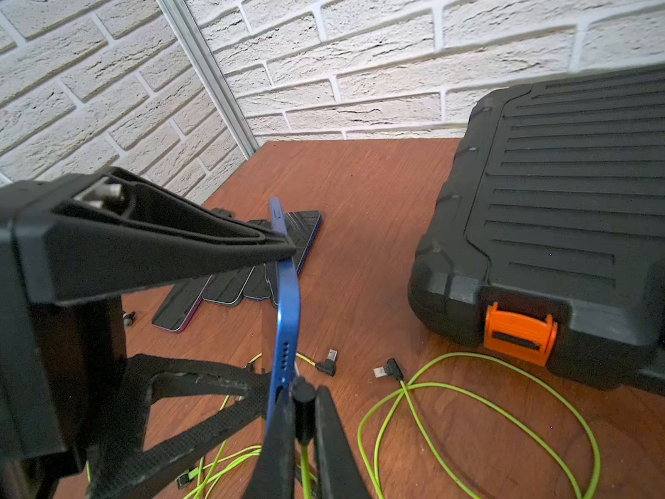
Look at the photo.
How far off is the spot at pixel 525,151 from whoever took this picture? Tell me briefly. In camera coordinates, the spot at pixel 525,151 has a depth of 9.9 inches.
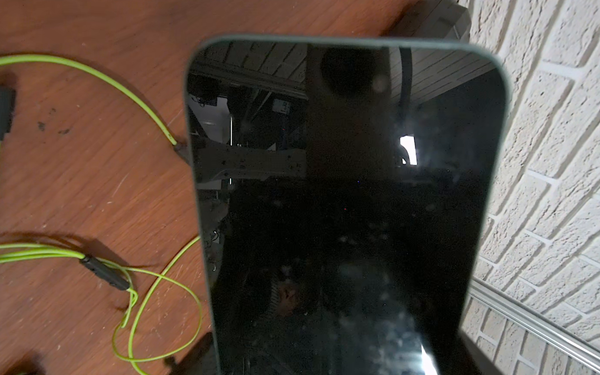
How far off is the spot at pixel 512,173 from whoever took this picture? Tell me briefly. In camera coordinates, the spot at pixel 512,173 has a depth of 18.2 inches.
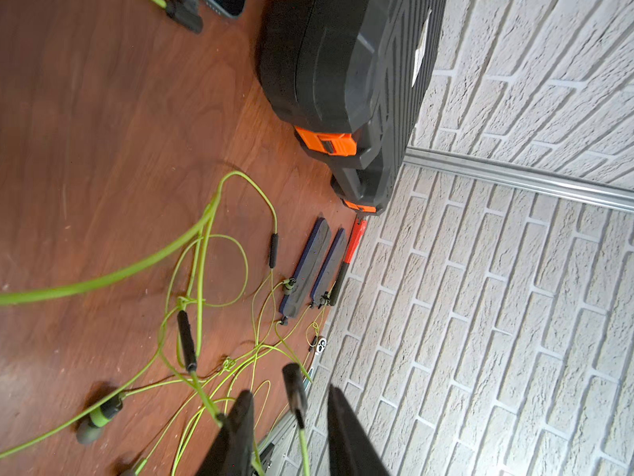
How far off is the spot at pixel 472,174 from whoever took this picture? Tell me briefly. In camera coordinates, the spot at pixel 472,174 has a depth of 29.6 inches.
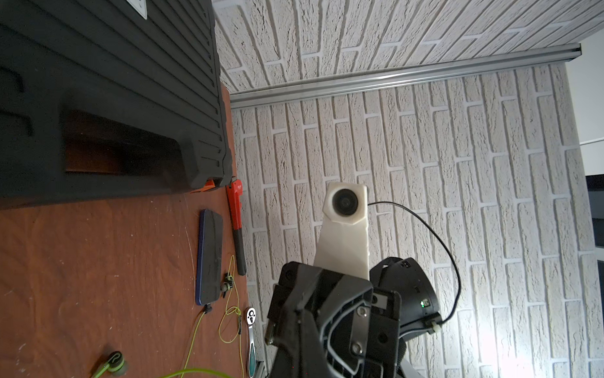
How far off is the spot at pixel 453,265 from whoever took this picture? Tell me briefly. In camera coordinates, the spot at pixel 453,265 has a depth of 23.3 inches.
